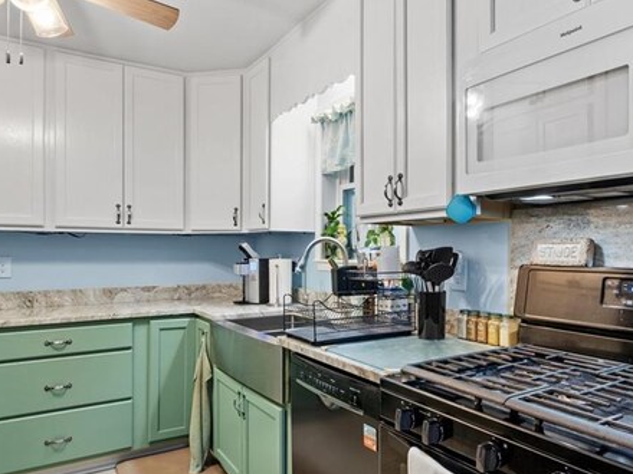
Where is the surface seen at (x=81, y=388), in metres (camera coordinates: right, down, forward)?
(-1.29, 0.85, 2.80)

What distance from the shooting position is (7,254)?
3180 millimetres

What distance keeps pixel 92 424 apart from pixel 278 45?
2.41 m

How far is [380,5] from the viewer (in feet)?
6.23

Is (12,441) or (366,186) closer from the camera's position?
(366,186)

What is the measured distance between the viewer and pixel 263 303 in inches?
124

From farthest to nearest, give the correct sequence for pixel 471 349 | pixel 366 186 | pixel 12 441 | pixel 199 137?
1. pixel 199 137
2. pixel 12 441
3. pixel 366 186
4. pixel 471 349

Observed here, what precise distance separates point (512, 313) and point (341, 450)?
743 mm

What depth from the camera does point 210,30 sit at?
2744mm

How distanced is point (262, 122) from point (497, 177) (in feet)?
6.68

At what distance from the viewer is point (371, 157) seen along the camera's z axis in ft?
6.30

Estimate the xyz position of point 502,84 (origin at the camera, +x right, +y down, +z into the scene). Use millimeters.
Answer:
(522, -427, 1303)

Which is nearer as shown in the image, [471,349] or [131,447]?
[471,349]

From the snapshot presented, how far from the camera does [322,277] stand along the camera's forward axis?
297 centimetres

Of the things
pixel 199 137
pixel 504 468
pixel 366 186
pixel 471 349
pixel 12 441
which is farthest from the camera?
pixel 199 137

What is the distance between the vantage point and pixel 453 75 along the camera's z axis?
1539 millimetres

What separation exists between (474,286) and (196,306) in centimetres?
191

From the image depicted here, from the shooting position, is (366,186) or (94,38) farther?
(94,38)

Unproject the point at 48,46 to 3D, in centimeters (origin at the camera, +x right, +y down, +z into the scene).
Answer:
(-154, -110, 305)

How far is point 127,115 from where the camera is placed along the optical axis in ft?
10.7

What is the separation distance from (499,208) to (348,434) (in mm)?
901

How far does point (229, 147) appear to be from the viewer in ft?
11.1

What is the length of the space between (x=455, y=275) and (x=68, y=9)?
2262 mm
